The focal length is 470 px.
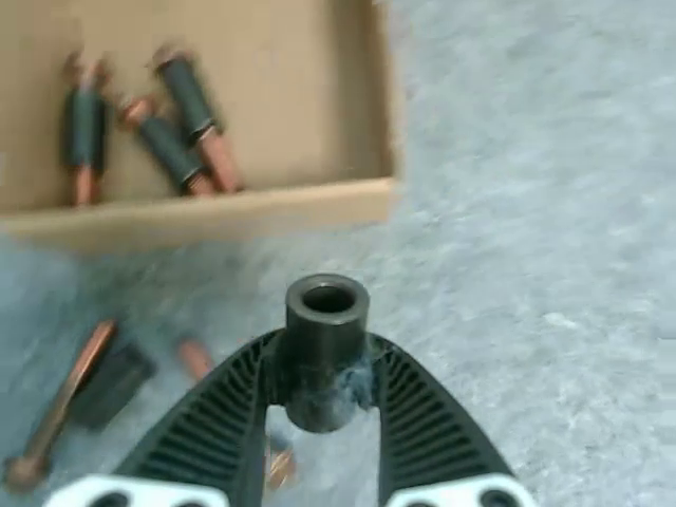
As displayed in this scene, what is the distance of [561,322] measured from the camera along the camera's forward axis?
209 millimetres

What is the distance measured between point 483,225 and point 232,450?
0.163m

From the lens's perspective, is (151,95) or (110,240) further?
(151,95)

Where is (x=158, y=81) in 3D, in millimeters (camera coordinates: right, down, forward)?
(-95, -85, 236)

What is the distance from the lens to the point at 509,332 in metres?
0.210

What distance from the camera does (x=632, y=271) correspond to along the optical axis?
21.1cm

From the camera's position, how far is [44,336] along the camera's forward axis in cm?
22.1

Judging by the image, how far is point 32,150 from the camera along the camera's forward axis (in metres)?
0.204

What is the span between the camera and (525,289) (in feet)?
0.697

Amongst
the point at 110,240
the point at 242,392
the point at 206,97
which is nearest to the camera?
the point at 242,392

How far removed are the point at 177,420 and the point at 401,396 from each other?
0.045 meters

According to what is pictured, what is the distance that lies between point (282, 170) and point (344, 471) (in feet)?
0.451

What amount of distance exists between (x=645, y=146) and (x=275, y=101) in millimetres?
175

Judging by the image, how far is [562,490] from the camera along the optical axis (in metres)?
0.198

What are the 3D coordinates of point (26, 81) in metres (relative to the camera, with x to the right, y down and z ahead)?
(-0.139, -0.074, 0.204)

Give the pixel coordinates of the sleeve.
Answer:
(329, 318)

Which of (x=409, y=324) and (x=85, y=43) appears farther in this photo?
(x=85, y=43)

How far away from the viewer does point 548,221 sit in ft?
0.712
